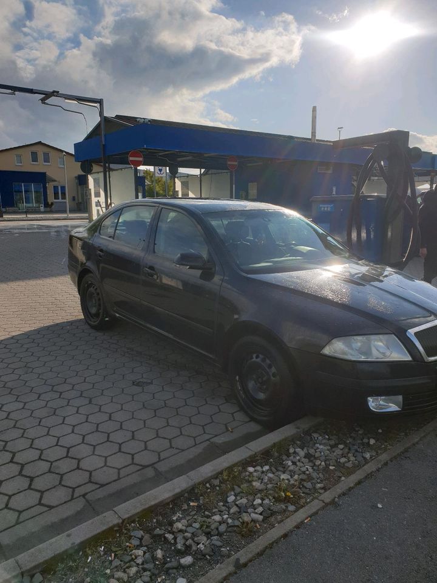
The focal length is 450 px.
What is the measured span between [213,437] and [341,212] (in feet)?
22.9

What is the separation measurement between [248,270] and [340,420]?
4.40 feet

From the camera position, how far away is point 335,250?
14.8ft

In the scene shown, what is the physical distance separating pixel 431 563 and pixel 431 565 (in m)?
0.01

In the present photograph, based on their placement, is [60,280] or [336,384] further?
[60,280]

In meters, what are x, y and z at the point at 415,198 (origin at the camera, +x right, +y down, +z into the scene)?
(2.77, -1.30, 6.34)

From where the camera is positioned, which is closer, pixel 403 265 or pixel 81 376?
pixel 81 376

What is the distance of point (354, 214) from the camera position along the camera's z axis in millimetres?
7500

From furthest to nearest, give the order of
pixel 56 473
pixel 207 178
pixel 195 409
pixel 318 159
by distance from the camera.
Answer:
pixel 207 178, pixel 318 159, pixel 195 409, pixel 56 473

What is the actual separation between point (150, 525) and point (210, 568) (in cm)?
42

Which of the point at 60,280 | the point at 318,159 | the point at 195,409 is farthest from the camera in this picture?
the point at 318,159

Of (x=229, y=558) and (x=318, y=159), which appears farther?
(x=318, y=159)

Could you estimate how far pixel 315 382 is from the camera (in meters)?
3.02

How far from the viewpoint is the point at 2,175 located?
168 ft

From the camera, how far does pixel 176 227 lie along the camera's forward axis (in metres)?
4.27

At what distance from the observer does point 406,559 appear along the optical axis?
2.21 meters

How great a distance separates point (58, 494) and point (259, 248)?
2452mm

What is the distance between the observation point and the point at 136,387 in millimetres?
4145

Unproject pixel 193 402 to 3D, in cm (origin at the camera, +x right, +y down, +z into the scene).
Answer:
(-22, 96, 389)

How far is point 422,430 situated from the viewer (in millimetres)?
3365

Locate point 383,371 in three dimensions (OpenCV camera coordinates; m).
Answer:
(1.05, 0.51, 2.88)

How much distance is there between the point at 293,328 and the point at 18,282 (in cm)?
743

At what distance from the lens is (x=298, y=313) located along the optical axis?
3107 millimetres
